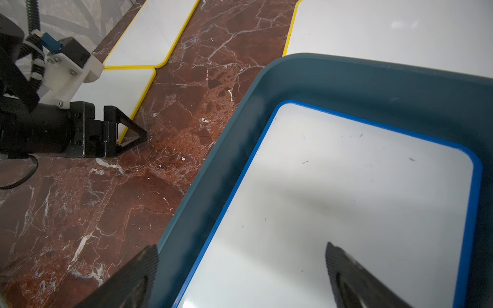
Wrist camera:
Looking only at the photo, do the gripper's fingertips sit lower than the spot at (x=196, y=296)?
no
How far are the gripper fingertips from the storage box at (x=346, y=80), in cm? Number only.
20.7
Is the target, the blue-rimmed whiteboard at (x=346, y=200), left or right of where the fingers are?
right
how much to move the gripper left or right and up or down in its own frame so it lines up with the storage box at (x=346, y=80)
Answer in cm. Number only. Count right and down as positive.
(12.0, -7.0)
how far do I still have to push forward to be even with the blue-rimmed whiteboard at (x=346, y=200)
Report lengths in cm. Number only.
8.1
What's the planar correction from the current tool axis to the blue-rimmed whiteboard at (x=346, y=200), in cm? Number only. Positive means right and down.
(10.9, 3.2)
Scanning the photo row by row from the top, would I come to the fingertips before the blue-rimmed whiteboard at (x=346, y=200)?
no
